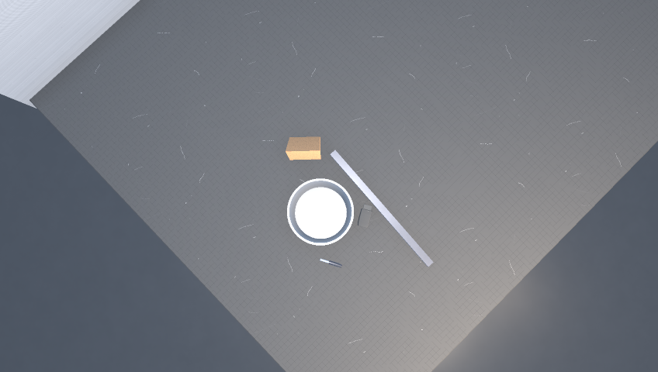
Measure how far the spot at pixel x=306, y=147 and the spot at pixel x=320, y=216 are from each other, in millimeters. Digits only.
148
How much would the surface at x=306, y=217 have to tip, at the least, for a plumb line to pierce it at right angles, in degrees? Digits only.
0
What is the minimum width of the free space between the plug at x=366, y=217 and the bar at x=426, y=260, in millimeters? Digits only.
5
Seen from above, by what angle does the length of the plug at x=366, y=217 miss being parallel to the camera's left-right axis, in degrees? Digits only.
75
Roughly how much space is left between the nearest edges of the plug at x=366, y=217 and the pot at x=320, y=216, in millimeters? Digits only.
18
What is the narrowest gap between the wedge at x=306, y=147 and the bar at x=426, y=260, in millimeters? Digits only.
18
